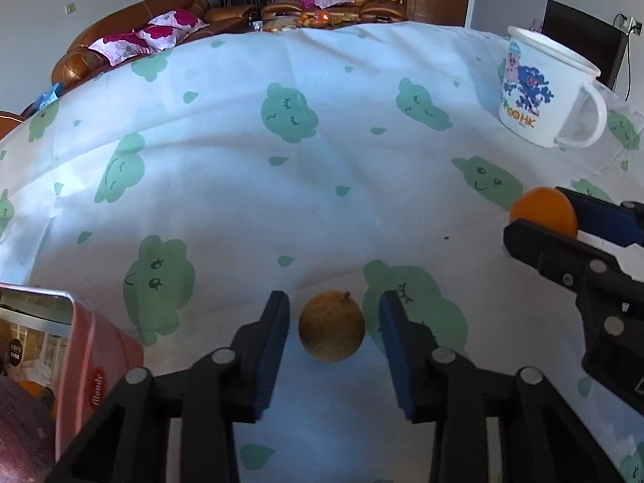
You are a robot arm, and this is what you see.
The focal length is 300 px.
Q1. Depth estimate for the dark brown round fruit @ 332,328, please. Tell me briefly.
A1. Close to 0.099 meters.

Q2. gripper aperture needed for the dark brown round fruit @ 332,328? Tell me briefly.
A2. About 0.024 meters, judging by the image.

